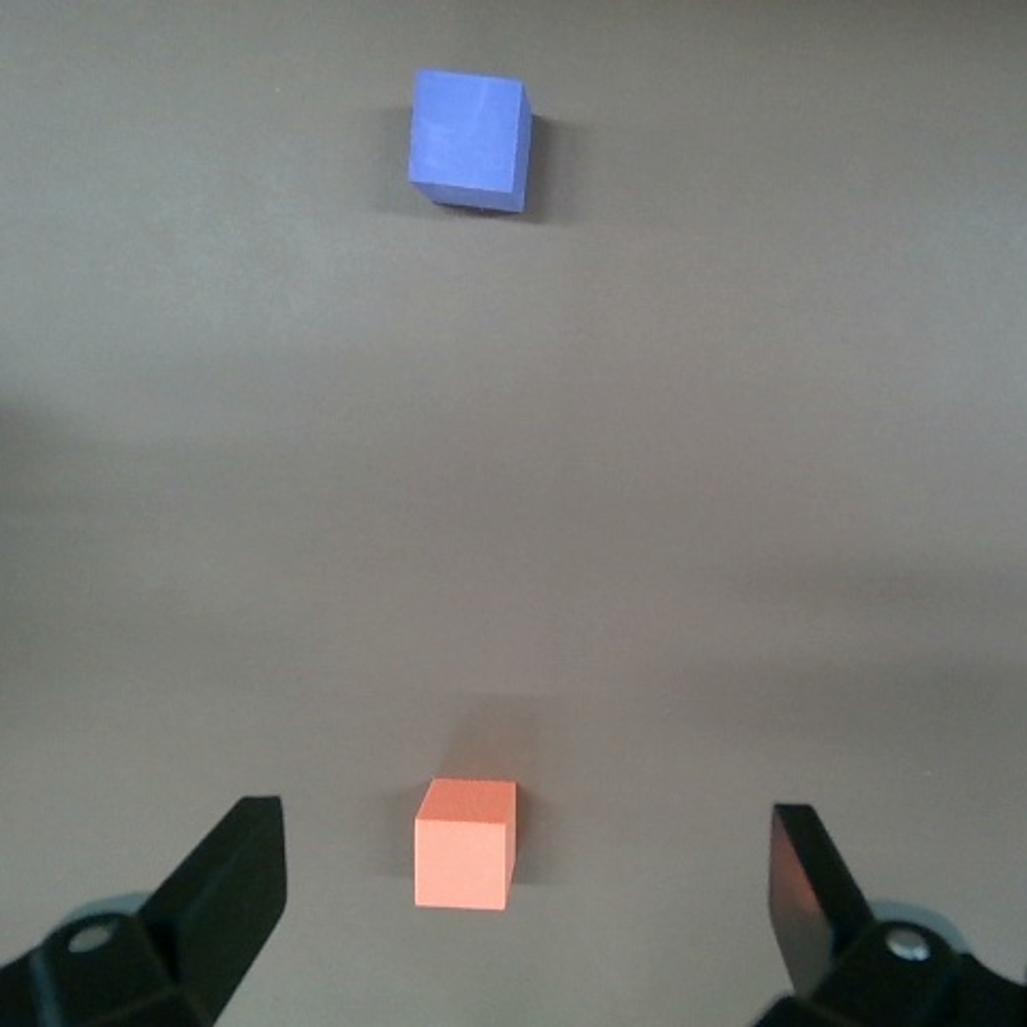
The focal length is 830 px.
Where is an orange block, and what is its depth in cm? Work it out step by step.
Location: (469, 841)
Opposite edges: (465, 779), (465, 908)
Size in pixels = 908 - 779 = 129 px
Real size ≈ 8.2 cm
Depth = focal length * real size / size in pixels = 830 * 8.2 / 129 = 52.8 cm
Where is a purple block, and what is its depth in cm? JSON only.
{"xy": [469, 140], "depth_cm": 45.2}
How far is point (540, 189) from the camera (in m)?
0.517
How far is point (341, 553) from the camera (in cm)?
55.6
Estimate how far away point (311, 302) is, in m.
0.529
